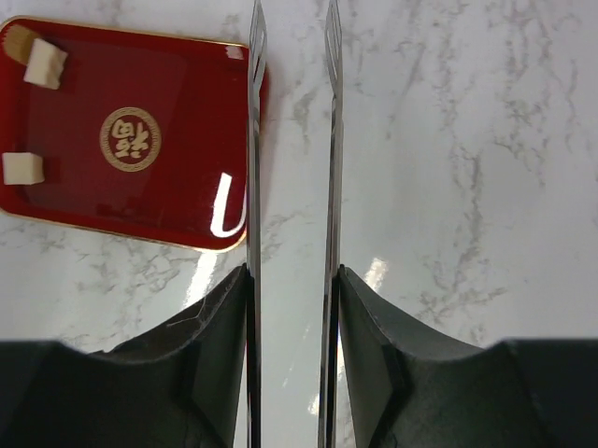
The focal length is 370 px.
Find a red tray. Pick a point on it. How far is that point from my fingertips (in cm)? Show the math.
Where the fingertips would meet: at (292, 276), depth ≈ 14.9 cm
Red tray: at (137, 137), depth ≈ 31.5 cm
Forward = object depth − fingertip depth = 31.5 − 14.9 = 16.6 cm
Right of the fingertips ≈ -13.7 cm
Down from the fingertips ≈ -9.7 cm
Total distance = √(forward² + right² + down²) = √(16.6² + (-13.7)² + (-9.7)²) = 23.6 cm
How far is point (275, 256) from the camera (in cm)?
31.5
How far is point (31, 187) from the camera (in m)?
0.331
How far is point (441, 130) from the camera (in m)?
0.290
